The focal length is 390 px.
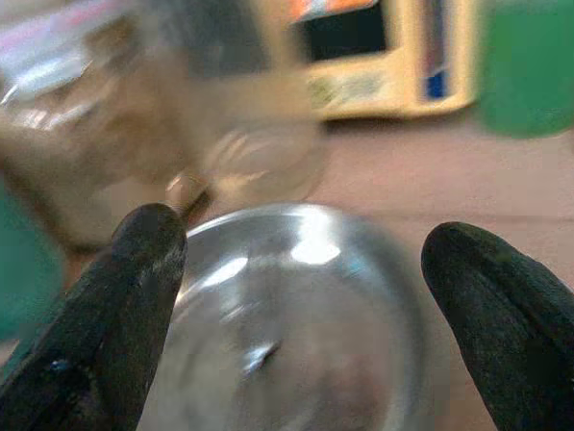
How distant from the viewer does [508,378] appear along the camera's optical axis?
0.070 metres

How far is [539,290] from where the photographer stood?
0.068 m

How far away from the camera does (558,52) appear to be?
0.214 metres

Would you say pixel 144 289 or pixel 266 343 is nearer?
pixel 144 289

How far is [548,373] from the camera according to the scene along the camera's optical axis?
61 millimetres

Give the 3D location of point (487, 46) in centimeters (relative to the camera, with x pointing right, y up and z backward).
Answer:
(12.0, 10.1, -23.0)

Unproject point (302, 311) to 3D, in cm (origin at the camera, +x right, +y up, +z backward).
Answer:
(0.8, -4.8, -19.4)

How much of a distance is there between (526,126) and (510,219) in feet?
0.260

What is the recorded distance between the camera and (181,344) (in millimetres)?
197

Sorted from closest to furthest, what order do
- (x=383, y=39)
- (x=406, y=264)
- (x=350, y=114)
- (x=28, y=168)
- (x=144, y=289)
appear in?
(x=144, y=289) < (x=406, y=264) < (x=28, y=168) < (x=383, y=39) < (x=350, y=114)

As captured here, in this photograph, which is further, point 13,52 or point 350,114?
point 350,114

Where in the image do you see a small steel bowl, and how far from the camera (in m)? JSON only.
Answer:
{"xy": [290, 341], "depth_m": 0.183}

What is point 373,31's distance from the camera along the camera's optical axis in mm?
239

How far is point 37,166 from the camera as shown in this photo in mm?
211

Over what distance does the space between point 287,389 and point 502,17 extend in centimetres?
22.5

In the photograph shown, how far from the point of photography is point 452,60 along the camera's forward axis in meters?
0.237

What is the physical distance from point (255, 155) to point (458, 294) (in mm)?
184

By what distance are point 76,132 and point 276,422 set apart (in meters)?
0.170
